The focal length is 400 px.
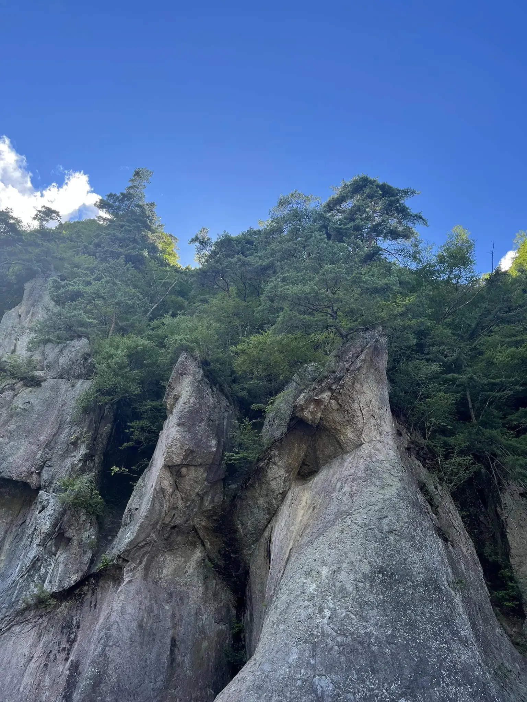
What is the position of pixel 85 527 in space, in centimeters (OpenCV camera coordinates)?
(-641, 635, 1448)

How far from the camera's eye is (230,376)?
18.4 m

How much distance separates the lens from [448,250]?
22.3 metres

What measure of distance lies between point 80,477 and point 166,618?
20.1 feet

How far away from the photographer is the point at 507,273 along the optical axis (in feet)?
72.5

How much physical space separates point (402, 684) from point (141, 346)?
1558 cm

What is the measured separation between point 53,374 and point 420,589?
18.0 m

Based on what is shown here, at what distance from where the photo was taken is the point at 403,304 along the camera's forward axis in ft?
53.9

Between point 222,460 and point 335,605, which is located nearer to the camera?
point 335,605

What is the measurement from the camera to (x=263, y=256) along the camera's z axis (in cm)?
2623

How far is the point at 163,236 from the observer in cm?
4669

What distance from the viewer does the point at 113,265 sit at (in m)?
29.0

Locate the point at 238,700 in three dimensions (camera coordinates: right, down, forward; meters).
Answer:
(-0.47, 6.58, 7.58)

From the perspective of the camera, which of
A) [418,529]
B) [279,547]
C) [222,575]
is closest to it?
[418,529]

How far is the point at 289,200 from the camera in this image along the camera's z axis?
3145cm

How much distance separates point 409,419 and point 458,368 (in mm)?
4373

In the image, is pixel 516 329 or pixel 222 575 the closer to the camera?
pixel 222 575

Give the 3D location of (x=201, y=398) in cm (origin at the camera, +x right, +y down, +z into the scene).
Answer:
(-240, 187, 1571)

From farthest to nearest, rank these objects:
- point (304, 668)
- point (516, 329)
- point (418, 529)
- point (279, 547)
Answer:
1. point (516, 329)
2. point (279, 547)
3. point (418, 529)
4. point (304, 668)

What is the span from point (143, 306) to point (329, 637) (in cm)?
2169

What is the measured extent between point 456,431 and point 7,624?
16.4 m

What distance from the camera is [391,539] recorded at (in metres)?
9.36

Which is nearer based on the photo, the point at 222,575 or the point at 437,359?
the point at 222,575
